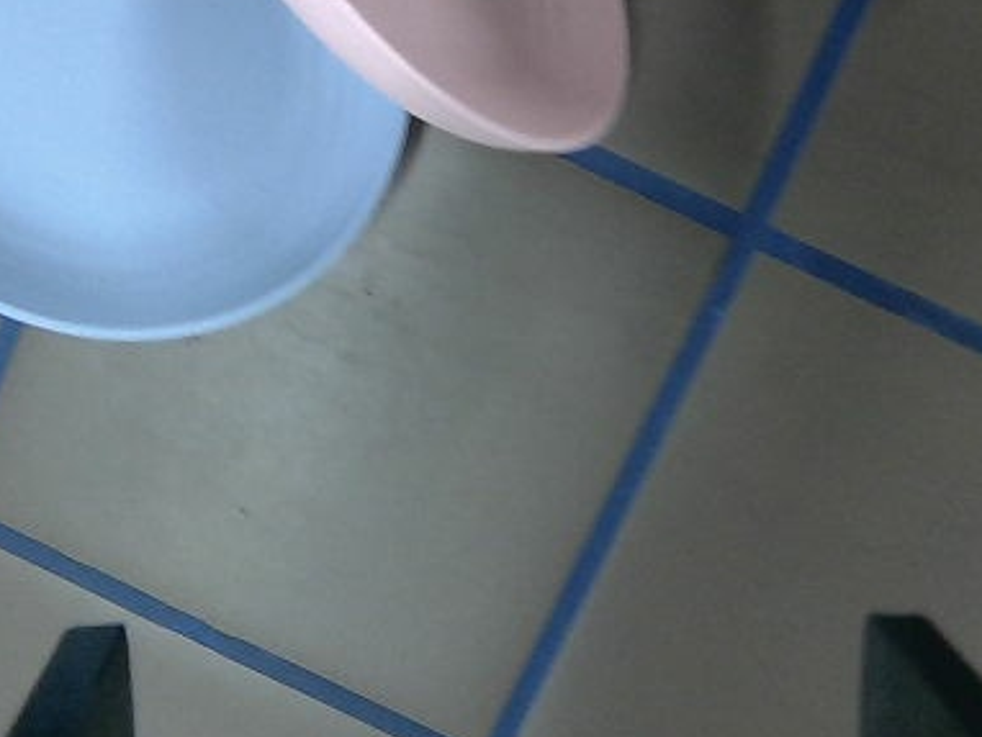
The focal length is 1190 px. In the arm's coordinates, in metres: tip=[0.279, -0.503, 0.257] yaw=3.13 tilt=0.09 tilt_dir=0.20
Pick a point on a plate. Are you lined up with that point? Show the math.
Plate: pixel (47, 78)
Spot straight below the gripper: (493, 287)
Gap right in the image ≈ -0.157 m
Gap up in the image ≈ 0.075 m
Image right, in the arm's axes = (cos(yaw), sin(yaw)) = (cos(3.13), sin(3.13)) = (-1.000, 0.012)
Image up, in the arm's axes = (-sin(yaw), cos(yaw)) = (-0.012, -1.000)
Move = gap right · image right + gap up · image up = -0.157 · (-1.000, 0.012) + 0.075 · (-0.012, -1.000) = (0.156, -0.077) m
New position = tip + move = (0.279, -0.503) + (0.156, -0.077) = (0.435, -0.580) m
Distance to move = √(0.156² + (-0.077)²) = 0.174 m
Lined up (within 0.02 m)? 0.174 ≥ 0.02, so no
